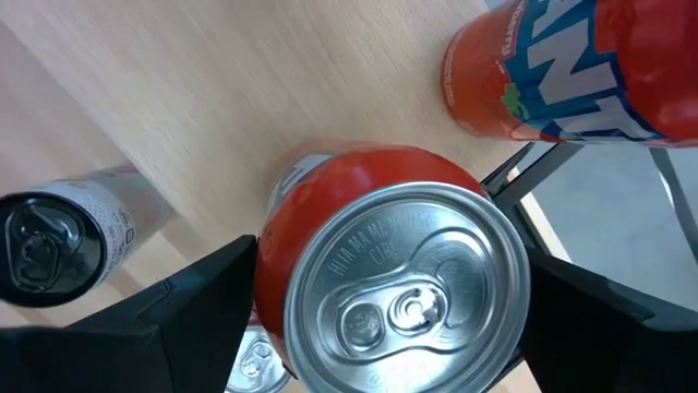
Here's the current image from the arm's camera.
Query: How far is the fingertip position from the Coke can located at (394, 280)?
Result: ~0.028 metres
